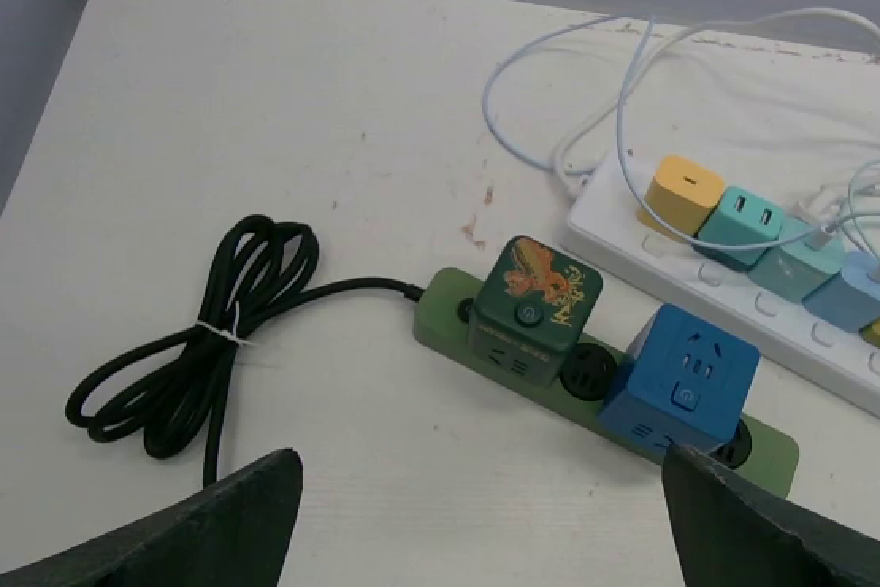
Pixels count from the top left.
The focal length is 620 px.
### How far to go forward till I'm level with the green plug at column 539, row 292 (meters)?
0.153

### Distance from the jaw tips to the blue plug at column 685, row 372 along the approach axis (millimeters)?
119

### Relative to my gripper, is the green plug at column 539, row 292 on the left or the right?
right

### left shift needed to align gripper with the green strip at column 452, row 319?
Yes

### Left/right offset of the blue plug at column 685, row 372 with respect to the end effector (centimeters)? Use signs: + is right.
9.4

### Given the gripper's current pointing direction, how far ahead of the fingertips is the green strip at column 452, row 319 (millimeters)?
184

